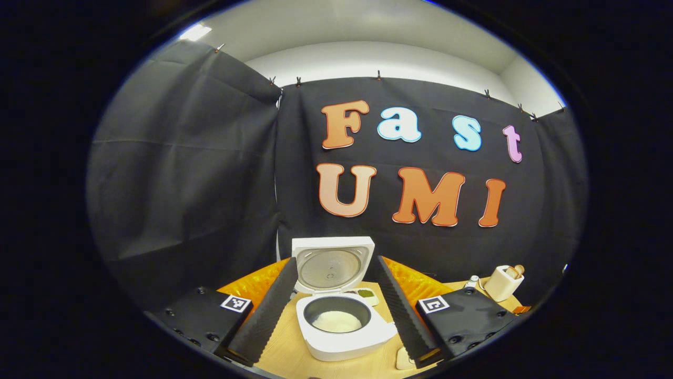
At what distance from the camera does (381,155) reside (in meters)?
0.794

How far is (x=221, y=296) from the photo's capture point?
64mm

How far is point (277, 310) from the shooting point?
85 mm

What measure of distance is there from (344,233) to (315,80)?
112.2 cm

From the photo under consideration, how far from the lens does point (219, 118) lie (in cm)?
52.6

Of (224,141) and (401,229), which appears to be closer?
(224,141)

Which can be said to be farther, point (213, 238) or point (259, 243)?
point (259, 243)

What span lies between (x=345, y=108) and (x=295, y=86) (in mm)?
446

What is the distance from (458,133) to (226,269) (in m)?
1.383

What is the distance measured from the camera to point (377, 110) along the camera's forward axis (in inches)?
30.99

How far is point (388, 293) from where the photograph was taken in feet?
0.337

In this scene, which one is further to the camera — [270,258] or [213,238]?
[270,258]

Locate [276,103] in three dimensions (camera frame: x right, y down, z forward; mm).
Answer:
(-408, -665, 926)

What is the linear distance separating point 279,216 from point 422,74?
1.380 meters

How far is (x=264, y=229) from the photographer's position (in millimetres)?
863

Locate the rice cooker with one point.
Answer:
[342, 326]

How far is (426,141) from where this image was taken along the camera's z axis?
28.42 inches

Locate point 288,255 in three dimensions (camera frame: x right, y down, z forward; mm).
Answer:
(-317, 467, 982)
